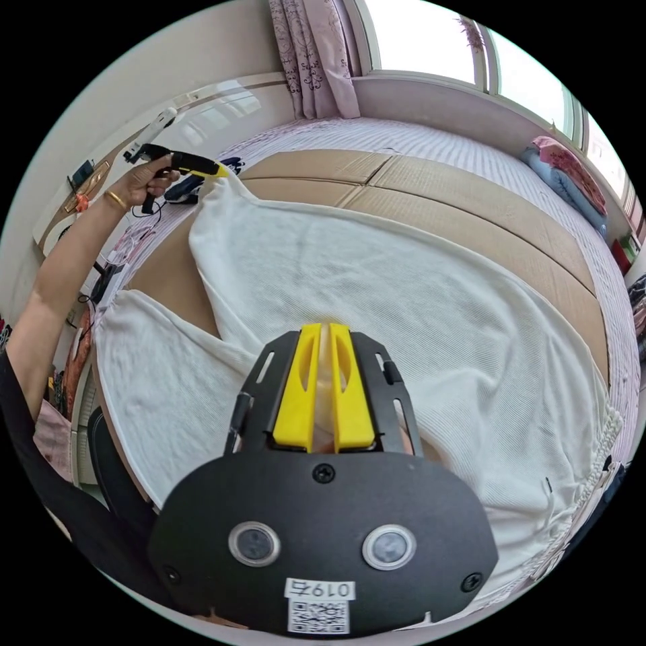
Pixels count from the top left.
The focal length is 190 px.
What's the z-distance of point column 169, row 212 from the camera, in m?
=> 0.708 meters
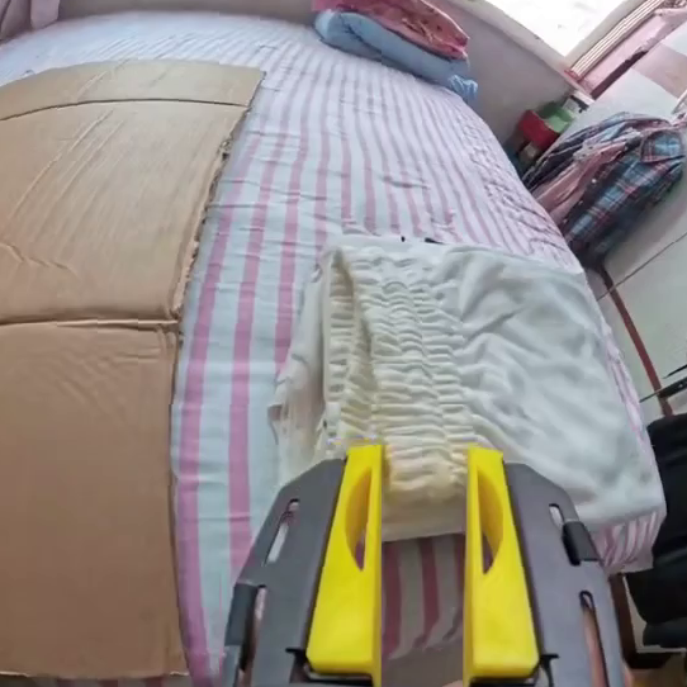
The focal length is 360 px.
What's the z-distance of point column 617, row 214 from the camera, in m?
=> 1.550 meters
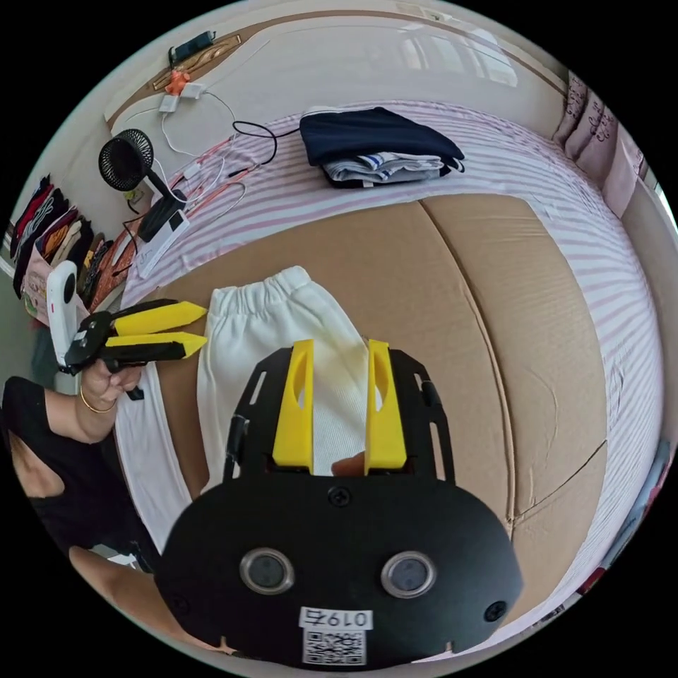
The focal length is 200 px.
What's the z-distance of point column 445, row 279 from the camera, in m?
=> 0.284 meters
